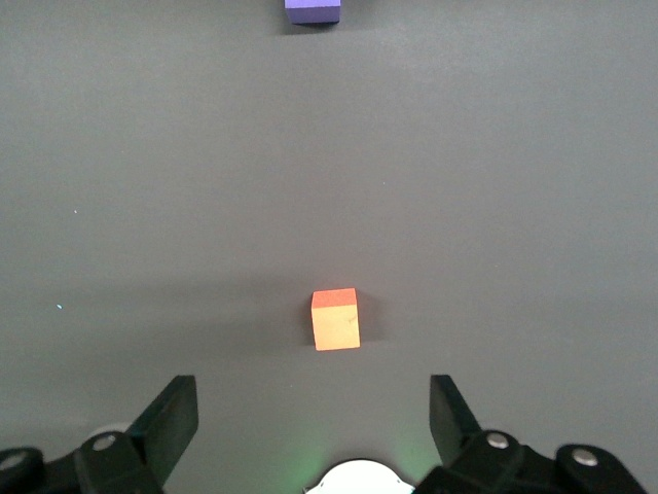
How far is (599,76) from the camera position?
493 mm

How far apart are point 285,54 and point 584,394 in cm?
66.2

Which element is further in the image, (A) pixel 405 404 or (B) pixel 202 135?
(A) pixel 405 404

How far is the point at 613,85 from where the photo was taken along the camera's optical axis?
19.53 inches

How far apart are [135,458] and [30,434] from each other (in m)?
0.74

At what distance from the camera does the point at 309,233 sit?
54.9 cm

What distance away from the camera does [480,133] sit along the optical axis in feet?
1.68

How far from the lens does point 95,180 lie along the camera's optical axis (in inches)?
20.92

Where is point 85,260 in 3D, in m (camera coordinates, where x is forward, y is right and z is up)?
(0.562, -0.350, -0.018)

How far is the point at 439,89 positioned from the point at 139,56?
0.38 m

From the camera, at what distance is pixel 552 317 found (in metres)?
0.58

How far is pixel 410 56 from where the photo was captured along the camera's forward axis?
1.601 ft

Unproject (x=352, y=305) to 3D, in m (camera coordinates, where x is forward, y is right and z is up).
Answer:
(0.522, 0.027, -0.074)

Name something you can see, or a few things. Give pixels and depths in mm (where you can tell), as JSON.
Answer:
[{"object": "orange block", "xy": [335, 320], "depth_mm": 527}, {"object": "purple block", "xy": [314, 11]}]

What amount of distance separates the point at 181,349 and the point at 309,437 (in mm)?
248

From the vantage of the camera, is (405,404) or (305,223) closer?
(305,223)

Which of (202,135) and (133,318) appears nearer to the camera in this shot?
(202,135)

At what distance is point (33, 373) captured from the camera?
61.0 centimetres
